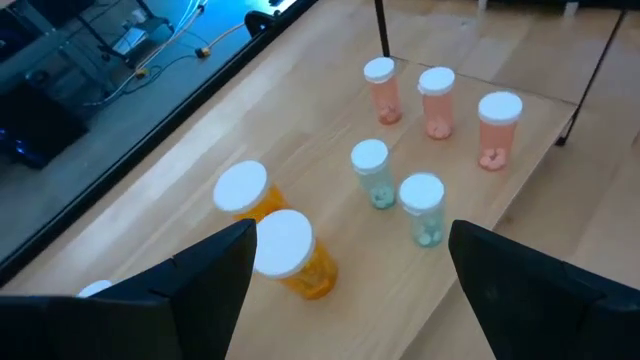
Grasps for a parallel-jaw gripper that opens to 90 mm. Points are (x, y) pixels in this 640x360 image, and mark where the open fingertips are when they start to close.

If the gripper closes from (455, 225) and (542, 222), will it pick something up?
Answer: No

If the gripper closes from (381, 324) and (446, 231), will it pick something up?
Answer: No

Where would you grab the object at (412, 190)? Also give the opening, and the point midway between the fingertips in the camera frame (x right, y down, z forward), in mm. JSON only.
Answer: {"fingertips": [[387, 218], [462, 211]], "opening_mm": 49, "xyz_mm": [69, 22, 221]}

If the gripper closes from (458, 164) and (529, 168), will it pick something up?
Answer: No

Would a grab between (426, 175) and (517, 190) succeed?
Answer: No

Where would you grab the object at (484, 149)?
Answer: [[460, 132], [532, 138]]

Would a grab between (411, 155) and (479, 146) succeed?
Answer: No

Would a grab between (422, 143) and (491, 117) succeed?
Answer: No

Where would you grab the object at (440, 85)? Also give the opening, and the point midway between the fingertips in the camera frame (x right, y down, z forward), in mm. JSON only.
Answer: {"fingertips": [[408, 110], [468, 103]], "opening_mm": 48, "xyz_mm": [97, -64, 272]}

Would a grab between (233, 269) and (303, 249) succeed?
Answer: No

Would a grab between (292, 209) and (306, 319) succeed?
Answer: Yes

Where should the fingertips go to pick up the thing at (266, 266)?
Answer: [[280, 312], [325, 217]]

